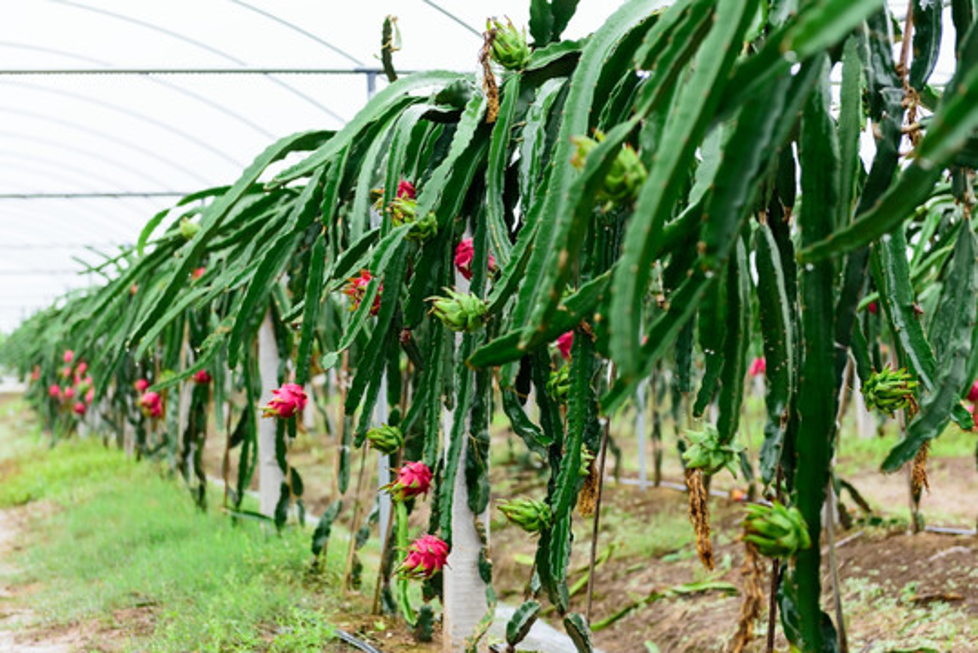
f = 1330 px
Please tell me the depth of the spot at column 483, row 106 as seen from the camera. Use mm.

about 2506 millimeters

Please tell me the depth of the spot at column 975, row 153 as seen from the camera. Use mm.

about 1959 millimeters

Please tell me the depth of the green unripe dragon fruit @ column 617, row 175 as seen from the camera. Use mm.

about 1882 millimeters

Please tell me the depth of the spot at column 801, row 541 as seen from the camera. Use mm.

about 1883 millimeters

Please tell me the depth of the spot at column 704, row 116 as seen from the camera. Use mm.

about 1731 millimeters

